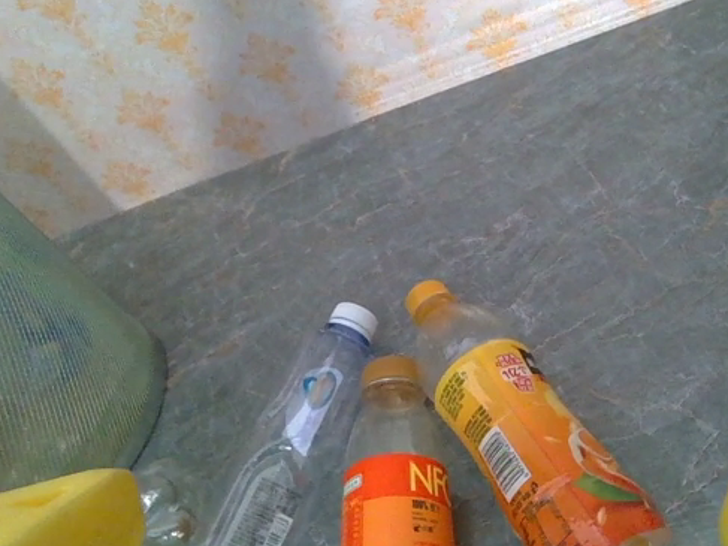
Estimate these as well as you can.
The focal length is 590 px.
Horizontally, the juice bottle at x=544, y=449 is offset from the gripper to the right.
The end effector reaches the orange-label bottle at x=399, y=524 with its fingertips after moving 15 mm left, 155 mm down and 131 mm forward.
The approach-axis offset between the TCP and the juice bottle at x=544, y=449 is 143 mm.
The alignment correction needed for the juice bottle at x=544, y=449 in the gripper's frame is 53 mm right and 120 mm down.
